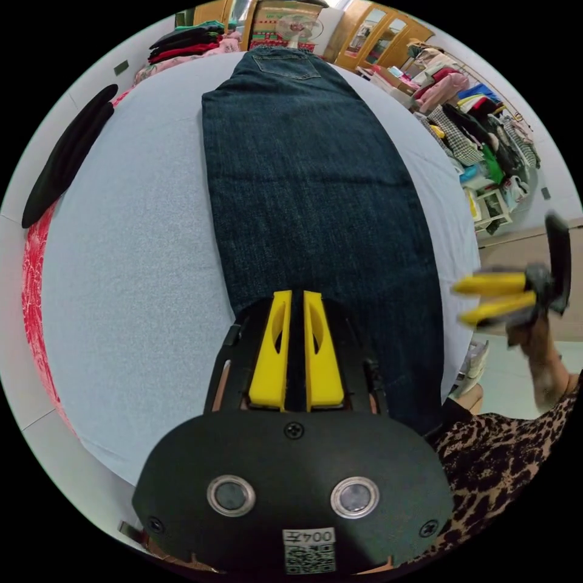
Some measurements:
[request] Estimate how far from the lens the point at (177, 382) is. Answer in cm.
[reply] 16.0 cm.
